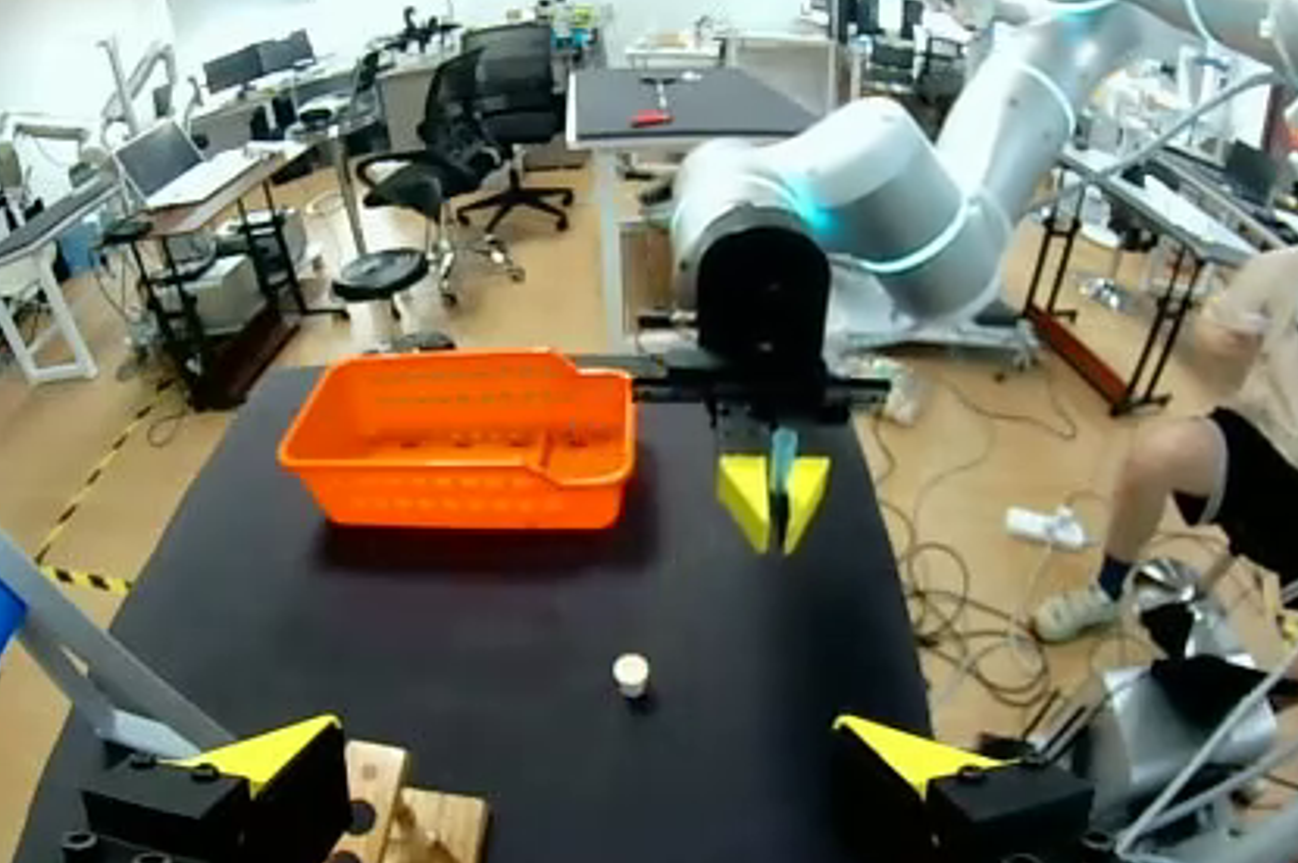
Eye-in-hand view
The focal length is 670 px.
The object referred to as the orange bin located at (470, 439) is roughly 0.320 meters long.
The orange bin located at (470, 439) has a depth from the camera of 0.644 meters.
